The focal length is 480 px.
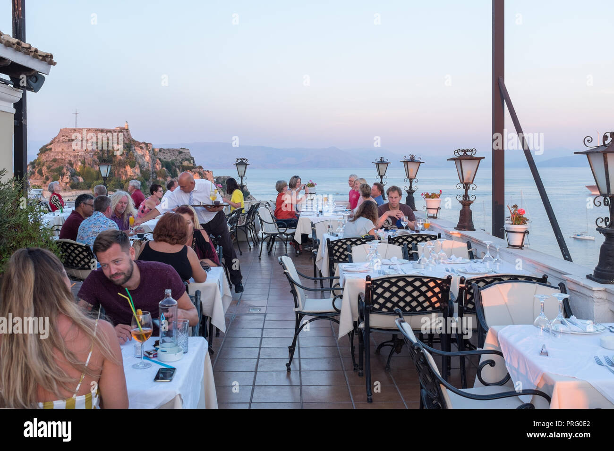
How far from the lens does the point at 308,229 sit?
9.51 m

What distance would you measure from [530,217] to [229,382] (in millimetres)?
41259

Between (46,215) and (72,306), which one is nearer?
(72,306)

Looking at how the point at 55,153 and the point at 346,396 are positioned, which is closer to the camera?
the point at 346,396

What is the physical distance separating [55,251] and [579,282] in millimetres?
4283

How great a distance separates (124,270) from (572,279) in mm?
2999

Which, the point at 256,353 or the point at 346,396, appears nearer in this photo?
the point at 346,396

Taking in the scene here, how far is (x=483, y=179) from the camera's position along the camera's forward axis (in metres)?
57.5

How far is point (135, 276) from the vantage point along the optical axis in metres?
2.70

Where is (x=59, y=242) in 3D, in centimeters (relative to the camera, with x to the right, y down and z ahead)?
(-273, 19, 527)

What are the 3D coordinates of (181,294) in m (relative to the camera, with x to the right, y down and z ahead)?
(-0.72, 0.40, 2.75)

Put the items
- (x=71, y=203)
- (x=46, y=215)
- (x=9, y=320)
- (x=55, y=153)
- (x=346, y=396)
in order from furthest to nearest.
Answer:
1. (x=55, y=153)
2. (x=71, y=203)
3. (x=46, y=215)
4. (x=346, y=396)
5. (x=9, y=320)

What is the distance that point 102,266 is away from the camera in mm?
2641

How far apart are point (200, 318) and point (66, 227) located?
3.03 m

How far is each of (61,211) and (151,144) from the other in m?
58.4

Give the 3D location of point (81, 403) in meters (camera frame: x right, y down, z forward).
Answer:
(-0.77, 0.61, 1.64)

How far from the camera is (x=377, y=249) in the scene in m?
4.87

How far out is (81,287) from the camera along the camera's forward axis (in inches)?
110

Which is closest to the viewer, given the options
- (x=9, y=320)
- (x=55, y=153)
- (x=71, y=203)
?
(x=9, y=320)

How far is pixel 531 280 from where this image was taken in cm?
330

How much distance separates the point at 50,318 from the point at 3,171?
264cm

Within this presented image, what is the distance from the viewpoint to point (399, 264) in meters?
4.48

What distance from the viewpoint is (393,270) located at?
13.8 feet
